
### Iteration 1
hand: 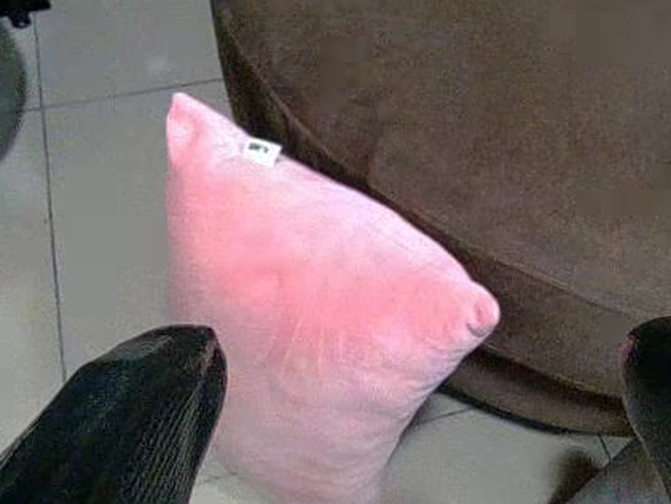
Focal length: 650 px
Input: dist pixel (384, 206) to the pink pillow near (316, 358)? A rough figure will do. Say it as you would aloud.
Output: Eleven centimetres
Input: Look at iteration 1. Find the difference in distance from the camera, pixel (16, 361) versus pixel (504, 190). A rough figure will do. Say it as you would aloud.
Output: Thirty-four centimetres
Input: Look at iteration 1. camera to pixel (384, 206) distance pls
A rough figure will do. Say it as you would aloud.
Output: Forty-four centimetres

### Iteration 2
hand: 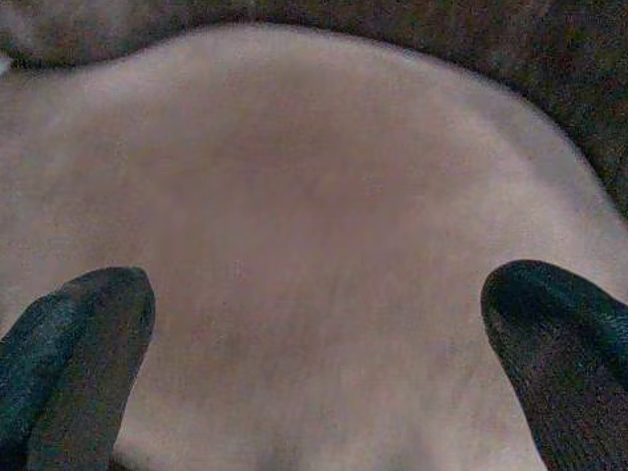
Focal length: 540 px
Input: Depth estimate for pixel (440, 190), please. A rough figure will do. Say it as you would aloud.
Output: Fifty centimetres
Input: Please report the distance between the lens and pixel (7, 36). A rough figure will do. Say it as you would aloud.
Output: Fifty-seven centimetres
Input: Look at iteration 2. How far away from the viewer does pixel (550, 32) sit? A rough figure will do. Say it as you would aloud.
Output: Fifty-nine centimetres
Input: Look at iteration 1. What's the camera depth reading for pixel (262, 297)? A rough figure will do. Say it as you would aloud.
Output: Forty-three centimetres
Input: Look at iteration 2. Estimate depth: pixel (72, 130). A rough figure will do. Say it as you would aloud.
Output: Fifty-two centimetres
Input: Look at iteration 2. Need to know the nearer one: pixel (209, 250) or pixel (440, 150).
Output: Pixel (209, 250)
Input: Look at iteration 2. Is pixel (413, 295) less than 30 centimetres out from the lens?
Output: No
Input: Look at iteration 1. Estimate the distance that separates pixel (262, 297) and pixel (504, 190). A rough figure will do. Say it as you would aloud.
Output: Seventeen centimetres
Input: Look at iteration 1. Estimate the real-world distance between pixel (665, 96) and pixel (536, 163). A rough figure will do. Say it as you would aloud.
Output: Ten centimetres
